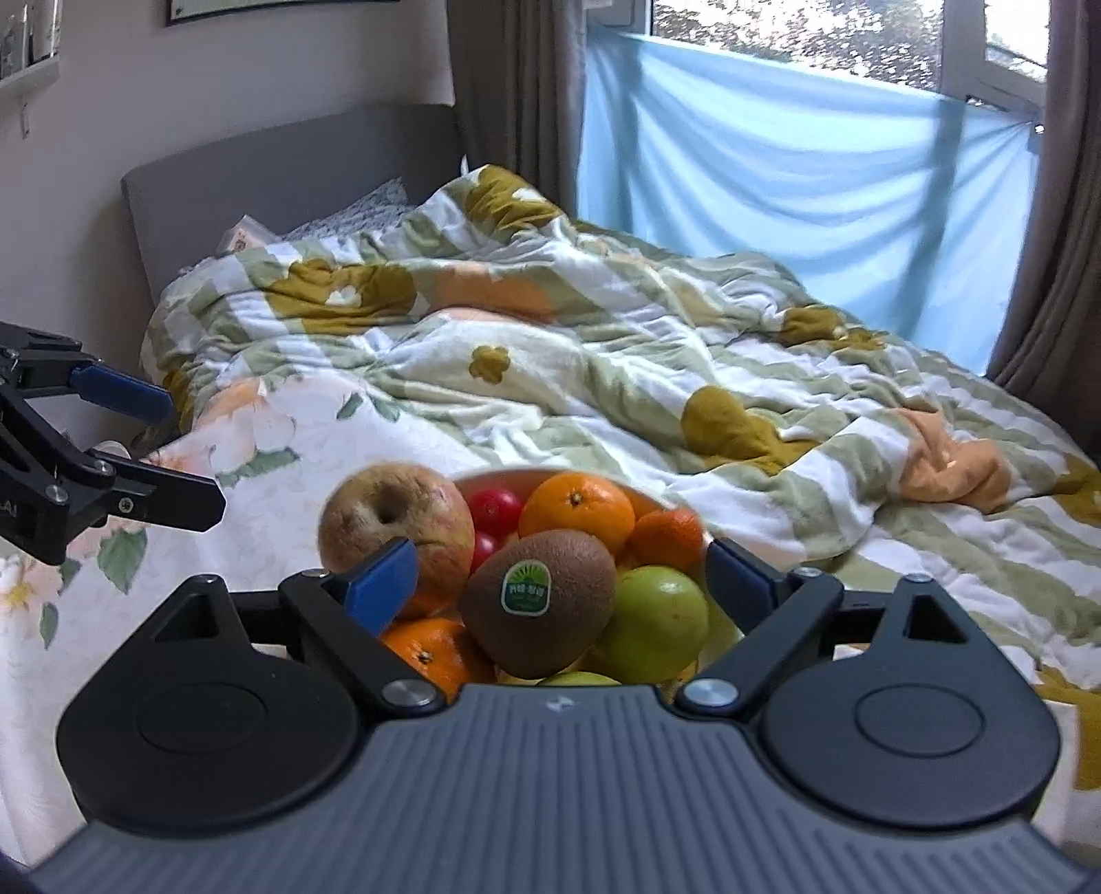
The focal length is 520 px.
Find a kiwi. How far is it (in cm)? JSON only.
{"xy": [540, 602], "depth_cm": 17.5}
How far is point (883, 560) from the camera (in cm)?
49.6
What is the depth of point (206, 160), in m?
0.93
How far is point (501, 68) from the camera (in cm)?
127.2
